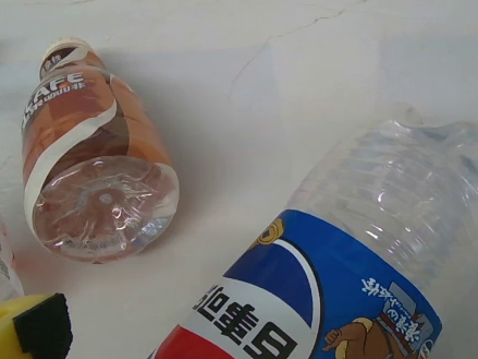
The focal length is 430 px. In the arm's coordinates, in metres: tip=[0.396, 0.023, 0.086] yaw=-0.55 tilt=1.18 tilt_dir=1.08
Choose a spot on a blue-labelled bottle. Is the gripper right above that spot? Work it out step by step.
Blue-labelled bottle: pixel (317, 332)
Where the gripper would land: (285, 347)
Error right in the picture ~ 0.008 m
Error up in the picture ~ 0.004 m
Picture right, in the arm's axes = (cos(yaw), sin(yaw)) = (cos(-0.55), sin(-0.55)) = (0.853, -0.523)
Picture up, in the arm's axes = (-sin(yaw), cos(yaw)) = (0.523, 0.853)
Move = error right * picture right + error up * picture up = 0.008 * (0.853, -0.523) + 0.004 * (0.523, 0.853) = (0.009, -0.001) m
Goal = tip + move = (0.396, 0.023) + (0.009, -0.001) = (0.405, 0.022) m
Distance to move = sqrt(0.009**2 + (-0.001)**2) = 0.009 m
Lined up (within 0.02 m)? 0.009 < 0.02, so yes
